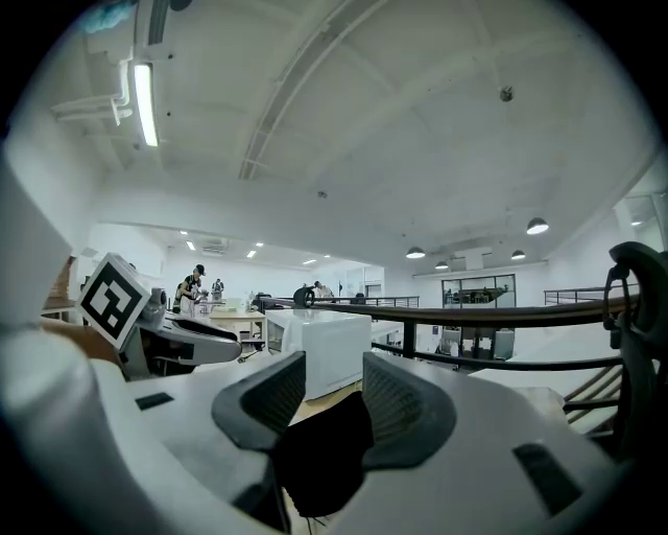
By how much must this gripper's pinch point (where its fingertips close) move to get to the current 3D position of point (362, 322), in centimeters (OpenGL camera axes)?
(11.1, -12.4, -44.6)

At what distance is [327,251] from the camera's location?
3.847m

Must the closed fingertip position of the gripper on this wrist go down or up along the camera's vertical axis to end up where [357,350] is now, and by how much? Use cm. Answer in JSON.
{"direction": "down", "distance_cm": 21.9}

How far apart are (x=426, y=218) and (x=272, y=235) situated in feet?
13.195

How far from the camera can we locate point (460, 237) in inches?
178.11

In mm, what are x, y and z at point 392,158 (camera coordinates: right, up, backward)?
(1070, 2097, -2389)

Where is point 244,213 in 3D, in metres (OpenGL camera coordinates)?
(-1.729, 1.161, -2.703)

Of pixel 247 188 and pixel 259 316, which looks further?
pixel 247 188

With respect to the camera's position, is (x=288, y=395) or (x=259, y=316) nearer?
(x=288, y=395)

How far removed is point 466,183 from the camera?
2508mm

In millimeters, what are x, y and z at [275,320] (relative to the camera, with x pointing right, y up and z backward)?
(-243, -192, -611)

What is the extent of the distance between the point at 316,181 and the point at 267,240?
5.303ft

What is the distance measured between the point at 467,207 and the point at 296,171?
4191 mm

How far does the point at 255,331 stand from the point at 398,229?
15.715 ft

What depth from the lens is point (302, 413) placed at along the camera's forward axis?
1.131ft

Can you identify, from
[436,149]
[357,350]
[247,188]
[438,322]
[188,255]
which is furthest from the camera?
[188,255]

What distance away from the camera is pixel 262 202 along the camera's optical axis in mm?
2894

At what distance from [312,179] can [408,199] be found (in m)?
2.270

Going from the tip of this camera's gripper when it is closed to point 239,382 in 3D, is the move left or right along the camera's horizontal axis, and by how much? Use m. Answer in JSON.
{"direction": "left", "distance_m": 0.038}

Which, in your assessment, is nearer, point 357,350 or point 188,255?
point 357,350

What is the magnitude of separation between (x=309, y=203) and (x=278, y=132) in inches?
66.86

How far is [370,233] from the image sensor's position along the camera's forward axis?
4614 mm

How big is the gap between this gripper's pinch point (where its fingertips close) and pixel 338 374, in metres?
0.448

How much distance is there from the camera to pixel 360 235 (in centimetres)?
440.0

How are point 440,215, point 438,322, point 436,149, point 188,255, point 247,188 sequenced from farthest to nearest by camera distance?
point 188,255, point 440,215, point 247,188, point 436,149, point 438,322

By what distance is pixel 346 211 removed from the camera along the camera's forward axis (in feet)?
13.258

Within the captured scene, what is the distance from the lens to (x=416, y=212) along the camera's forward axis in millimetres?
3761
